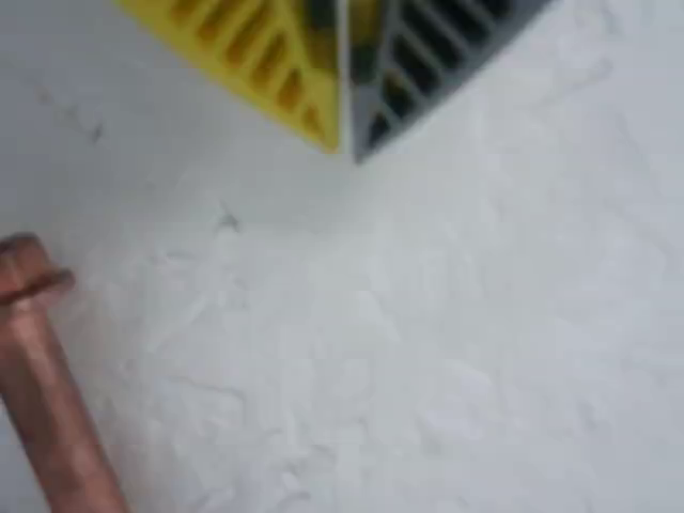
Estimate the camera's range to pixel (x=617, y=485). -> 13.4 cm.
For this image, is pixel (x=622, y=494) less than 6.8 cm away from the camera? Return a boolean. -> False
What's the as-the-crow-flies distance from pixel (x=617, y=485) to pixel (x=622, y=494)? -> 0.3 cm.
